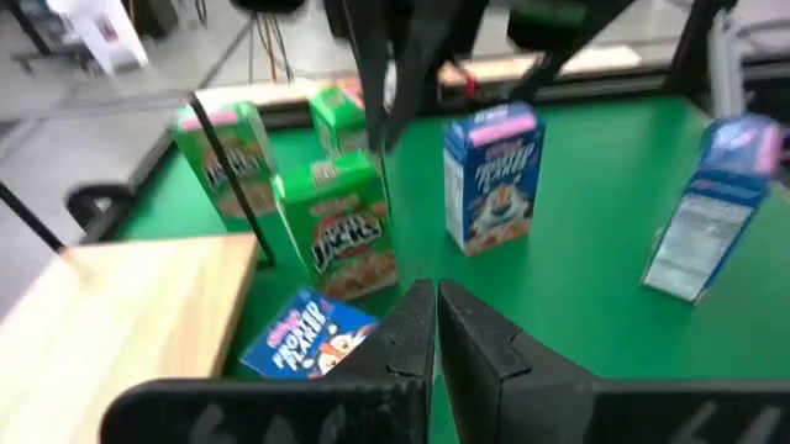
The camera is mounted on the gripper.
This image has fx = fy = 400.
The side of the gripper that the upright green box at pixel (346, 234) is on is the left.
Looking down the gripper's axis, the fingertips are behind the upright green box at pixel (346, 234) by 18.5 cm.
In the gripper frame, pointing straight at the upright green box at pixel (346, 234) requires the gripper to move down.
